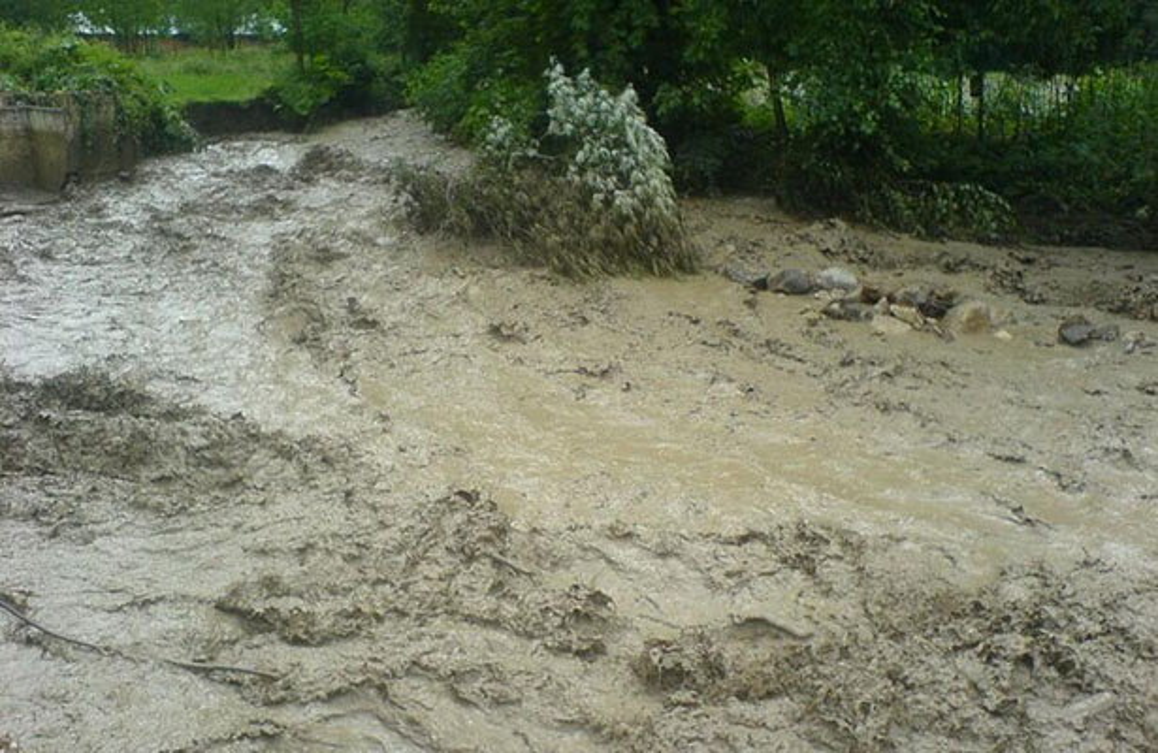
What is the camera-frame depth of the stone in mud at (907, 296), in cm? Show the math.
Edge pixels: (891, 294), (926, 298)
Physical size parallel to the image plane ≈ 25.9 cm
Size in pixels = √((926 − 891)² + (298 − 294)²) = 35 px
Focal length ≈ 1180 px
Distance from the camera = focal length × physical size ÷ size in pixels = 1180 × 25.9 ÷ 35 = 873.2 cm
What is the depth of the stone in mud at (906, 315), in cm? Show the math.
Edge pixels: (889, 305), (924, 325)
Physical size parallel to the image plane ≈ 28.1 cm
Size in pixels = √((924 − 889)² + (325 − 305)²) = 40 px
Distance from the camera = focal length × physical size ÷ size in pixels = 1180 × 28.1 ÷ 40 = 829.0 cm
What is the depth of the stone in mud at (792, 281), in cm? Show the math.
Edge pixels: (768, 282), (815, 282)
Physical size parallel to the image plane ≈ 36.2 cm
Size in pixels = 815 − 768 = 47 px
Distance from the camera = focal length × physical size ÷ size in pixels = 1180 × 36.2 ÷ 47 = 908.9 cm
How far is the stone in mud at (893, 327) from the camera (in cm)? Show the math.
Edge pixels: (869, 324), (912, 328)
Physical size parallel to the image plane ≈ 29.0 cm
Size in pixels = √((912 − 869)² + (328 − 324)²) = 43 px
Distance from the camera = focal length × physical size ÷ size in pixels = 1180 × 29.0 ÷ 43 = 795.8 cm
